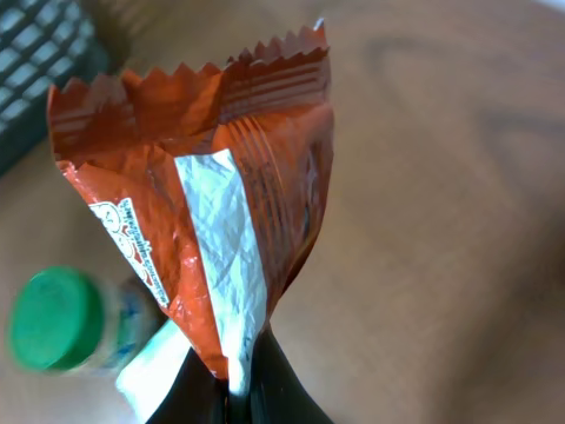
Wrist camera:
To get to the packet, what vertical direction in the photo does the green-lidded jar need to move in?
Answer:
up
Taking the packet as the reference point, is the green-lidded jar to the right or to the left in the picture?
Answer:
left
would the green-lidded jar travel farther from the camera or closer to it on its way to the packet?
Answer:
closer
